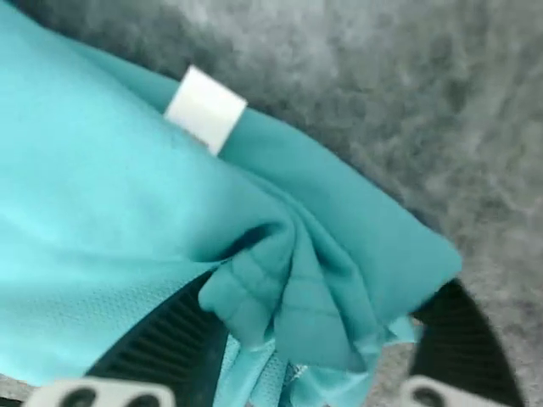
Query: If I drew a straight line from point (334, 134) to point (503, 381), how long would it be?
A: 4.3 in
B: 7.4 in
C: 12.8 in
D: 2.5 in
Result: D
Query: If I drew a straight line from point (265, 164) to point (404, 156), how long would it be?
A: 1.3 in
B: 2.8 in
Result: A
Query: If I drew a straight line from point (142, 103) to point (340, 25), how long would it be?
A: 0.8 in
B: 3.7 in
C: 1.7 in
Result: C
Query: What depth would a depth sensor at the camera report for point (142, 103)?
A: 3.2 in
B: 1.1 in
C: 1.9 in
Result: A
Query: Estimate how far from the lens point (334, 134) is.
A: 3.6 in
B: 5.5 in
Result: A
